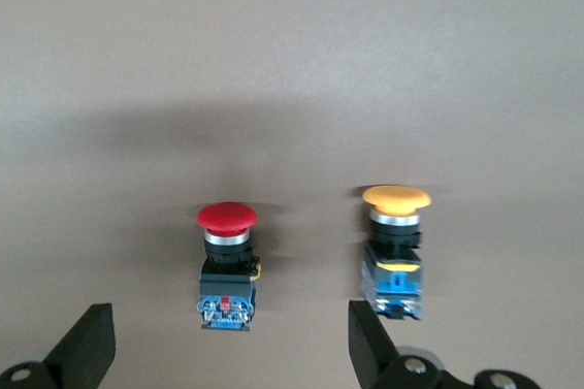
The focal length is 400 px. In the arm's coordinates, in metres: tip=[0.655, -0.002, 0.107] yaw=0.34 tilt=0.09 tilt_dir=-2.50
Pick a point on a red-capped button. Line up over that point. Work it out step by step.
Red-capped button: at (226, 219)
Where the gripper would land: (251, 239)
Error right in the image: about -0.015 m
Error up in the image: about 0.016 m
Image right, in the arm's axes = (cos(yaw), sin(yaw)) = (cos(0.34), sin(0.34)) = (0.943, 0.333)
Image up, in the arm's axes = (-sin(yaw), cos(yaw)) = (-0.333, 0.943)
Move = error right * image right + error up * image up = -0.015 * (0.943, 0.333) + 0.016 * (-0.333, 0.943) = (-0.019, 0.010) m
New position = tip + move = (0.655, -0.002) + (-0.019, 0.010) = (0.636, 0.008) m
Length of the move = sqrt((-0.019)^2 + 0.010^2) = 0.021 m
Lined up before moving (within 0.02 m)? 0.021 >= 0.02, so no
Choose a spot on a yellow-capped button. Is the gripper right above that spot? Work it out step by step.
Yellow-capped button: at (391, 200)
Where the gripper would land: (251, 239)
Error right in the image: about 0.083 m
Error up in the image: about 0.028 m
Image right, in the arm's axes = (cos(yaw), sin(yaw)) = (cos(0.34), sin(0.34)) = (0.943, 0.333)
Image up, in the arm's axes = (-sin(yaw), cos(yaw)) = (-0.333, 0.943)
Move = error right * image right + error up * image up = 0.083 * (0.943, 0.333) + 0.028 * (-0.333, 0.943) = (0.069, 0.054) m
New position = tip + move = (0.655, -0.002) + (0.069, 0.054) = (0.724, 0.052) m
Length of the move = sqrt(0.069^2 + 0.054^2) = 0.088 m
Lined up (within 0.02 m)? 0.088 >= 0.02, so no
